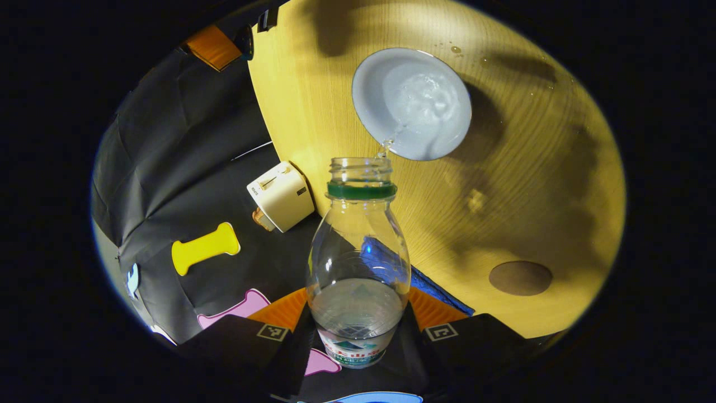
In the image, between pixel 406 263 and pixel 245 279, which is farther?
pixel 245 279

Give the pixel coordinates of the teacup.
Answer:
[411, 104]

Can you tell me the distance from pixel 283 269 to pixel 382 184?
494 mm

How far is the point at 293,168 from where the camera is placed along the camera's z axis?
48.8cm

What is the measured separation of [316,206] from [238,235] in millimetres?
309

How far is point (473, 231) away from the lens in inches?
6.96

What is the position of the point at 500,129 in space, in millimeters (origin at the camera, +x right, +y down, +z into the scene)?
(103, -61, 86)

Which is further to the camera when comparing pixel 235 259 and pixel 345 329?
pixel 235 259

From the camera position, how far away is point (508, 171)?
0.340ft

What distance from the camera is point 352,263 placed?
7.9cm

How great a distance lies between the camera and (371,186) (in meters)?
0.079

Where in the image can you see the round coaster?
(521, 277)

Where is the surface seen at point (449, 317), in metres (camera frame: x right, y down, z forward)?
(0.051, 0.070, 0.070)

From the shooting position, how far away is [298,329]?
0.066 meters

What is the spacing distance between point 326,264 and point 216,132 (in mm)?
828

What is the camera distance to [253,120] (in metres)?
0.632

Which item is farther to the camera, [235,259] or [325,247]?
[235,259]

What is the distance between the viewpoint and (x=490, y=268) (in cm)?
18.5

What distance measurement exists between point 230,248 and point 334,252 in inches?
23.05
